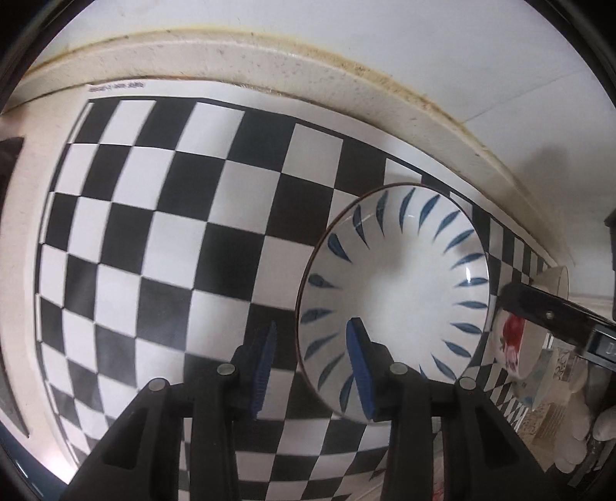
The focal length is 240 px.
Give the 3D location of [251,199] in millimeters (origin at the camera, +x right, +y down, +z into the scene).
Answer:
(-30, -35, 121)

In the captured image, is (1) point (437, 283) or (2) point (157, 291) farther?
(1) point (437, 283)

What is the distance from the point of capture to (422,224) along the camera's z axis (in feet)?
0.486

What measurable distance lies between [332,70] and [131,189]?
148 mm

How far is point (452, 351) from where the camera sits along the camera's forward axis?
0.156m

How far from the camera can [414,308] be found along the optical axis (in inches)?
6.00

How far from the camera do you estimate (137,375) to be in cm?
10.4

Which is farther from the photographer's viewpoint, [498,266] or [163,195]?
[498,266]

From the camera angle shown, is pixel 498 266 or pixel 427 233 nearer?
pixel 427 233

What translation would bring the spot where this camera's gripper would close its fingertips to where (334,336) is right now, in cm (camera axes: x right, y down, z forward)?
(1.6, 0.8, 0.2)

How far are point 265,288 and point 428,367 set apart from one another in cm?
13.6

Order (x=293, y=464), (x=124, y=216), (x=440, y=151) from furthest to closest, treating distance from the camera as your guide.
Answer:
1. (x=440, y=151)
2. (x=293, y=464)
3. (x=124, y=216)

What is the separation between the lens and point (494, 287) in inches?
7.04

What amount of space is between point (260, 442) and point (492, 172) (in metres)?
0.310

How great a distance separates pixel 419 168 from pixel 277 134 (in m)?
0.106

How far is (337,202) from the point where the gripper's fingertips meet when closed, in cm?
7.3

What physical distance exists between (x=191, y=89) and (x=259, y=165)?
3.06 inches

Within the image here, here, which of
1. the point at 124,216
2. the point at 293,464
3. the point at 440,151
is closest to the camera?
the point at 124,216

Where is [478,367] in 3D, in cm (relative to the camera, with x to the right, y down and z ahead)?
(17.8, 10.8, 17.8)

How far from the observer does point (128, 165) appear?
10.1cm

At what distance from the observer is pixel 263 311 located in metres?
0.125

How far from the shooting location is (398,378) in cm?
6.8

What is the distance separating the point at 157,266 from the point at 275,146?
0.311ft

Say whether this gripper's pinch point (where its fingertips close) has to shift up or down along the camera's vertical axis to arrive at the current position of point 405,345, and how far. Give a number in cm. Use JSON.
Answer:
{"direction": "down", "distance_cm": 2.3}

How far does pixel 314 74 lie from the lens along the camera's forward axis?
0.122m

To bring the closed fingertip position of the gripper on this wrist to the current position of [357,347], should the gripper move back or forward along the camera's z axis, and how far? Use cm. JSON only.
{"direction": "back", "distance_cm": 4.1}

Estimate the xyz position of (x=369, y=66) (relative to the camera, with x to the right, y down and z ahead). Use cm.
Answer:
(4.3, -13.6, 11.5)
